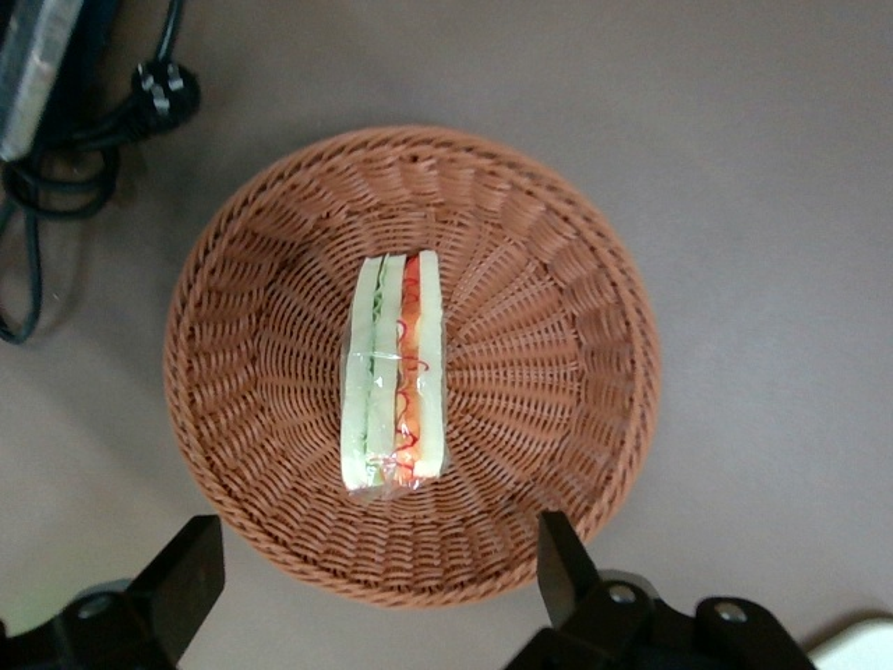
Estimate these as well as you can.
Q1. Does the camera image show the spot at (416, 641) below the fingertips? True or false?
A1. true

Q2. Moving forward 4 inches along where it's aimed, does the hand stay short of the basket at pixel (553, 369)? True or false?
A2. true

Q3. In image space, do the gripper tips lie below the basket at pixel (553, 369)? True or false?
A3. true

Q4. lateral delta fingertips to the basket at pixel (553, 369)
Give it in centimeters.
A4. 8.0 centimeters right

